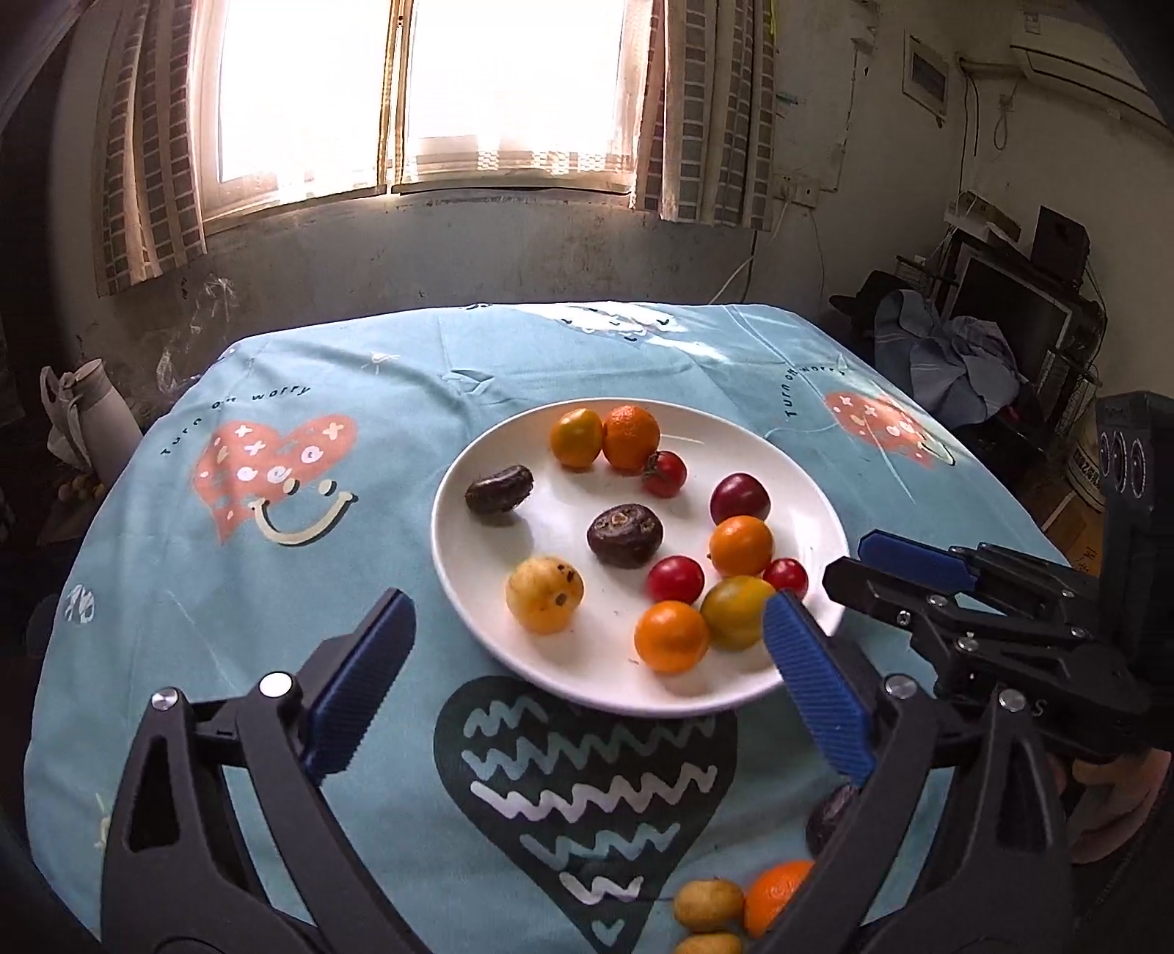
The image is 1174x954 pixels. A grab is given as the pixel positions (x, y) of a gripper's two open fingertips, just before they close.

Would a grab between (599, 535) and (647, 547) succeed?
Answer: No

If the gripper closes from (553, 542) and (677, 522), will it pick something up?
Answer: Yes

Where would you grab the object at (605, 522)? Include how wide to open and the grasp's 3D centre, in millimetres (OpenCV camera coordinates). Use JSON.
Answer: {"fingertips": [[572, 530], [674, 552]], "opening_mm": 64, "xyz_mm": [22, 46, 271]}

